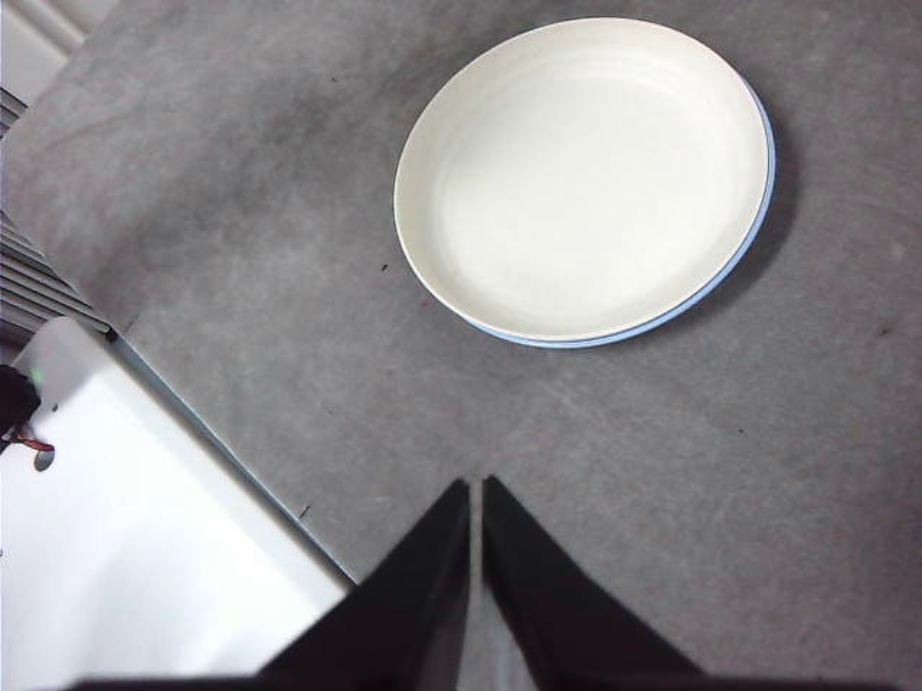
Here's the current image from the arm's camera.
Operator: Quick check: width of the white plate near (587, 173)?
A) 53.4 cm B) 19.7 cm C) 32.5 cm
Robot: B
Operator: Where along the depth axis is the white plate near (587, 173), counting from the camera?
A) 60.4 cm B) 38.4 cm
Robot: B
